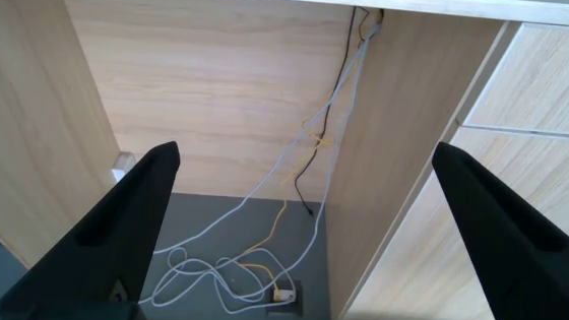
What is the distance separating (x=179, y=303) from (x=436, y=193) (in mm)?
842

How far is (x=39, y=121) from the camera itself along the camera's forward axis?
0.742m

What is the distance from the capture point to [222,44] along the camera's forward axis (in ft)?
2.807

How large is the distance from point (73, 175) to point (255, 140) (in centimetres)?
50.3

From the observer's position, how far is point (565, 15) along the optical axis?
0.304 metres

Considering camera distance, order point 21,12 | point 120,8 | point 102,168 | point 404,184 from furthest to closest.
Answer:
point 102,168
point 120,8
point 21,12
point 404,184

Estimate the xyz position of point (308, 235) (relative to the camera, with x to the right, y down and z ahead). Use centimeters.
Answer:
(8.3, 26.2, 117.3)

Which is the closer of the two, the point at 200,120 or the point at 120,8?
the point at 120,8

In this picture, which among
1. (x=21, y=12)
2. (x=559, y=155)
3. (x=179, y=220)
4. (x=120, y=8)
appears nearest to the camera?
(x=559, y=155)

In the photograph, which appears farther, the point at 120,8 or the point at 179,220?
the point at 179,220

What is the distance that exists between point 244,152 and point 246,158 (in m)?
0.028

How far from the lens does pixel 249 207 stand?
123.0 cm

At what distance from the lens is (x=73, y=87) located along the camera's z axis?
85.2 centimetres

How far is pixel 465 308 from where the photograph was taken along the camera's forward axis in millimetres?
787

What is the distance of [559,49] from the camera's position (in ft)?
1.074

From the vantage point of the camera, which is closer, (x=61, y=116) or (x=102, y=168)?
(x=61, y=116)

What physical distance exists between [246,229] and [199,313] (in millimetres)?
300

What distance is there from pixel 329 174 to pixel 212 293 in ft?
1.737

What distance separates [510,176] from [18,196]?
88.3cm

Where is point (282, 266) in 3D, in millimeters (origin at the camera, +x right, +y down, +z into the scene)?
(-4, 347, 1098)

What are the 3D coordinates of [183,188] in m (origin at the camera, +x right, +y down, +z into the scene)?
(-0.371, 0.108, 1.256)

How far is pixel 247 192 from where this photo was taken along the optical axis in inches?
49.27

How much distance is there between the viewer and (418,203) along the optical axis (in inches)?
20.29
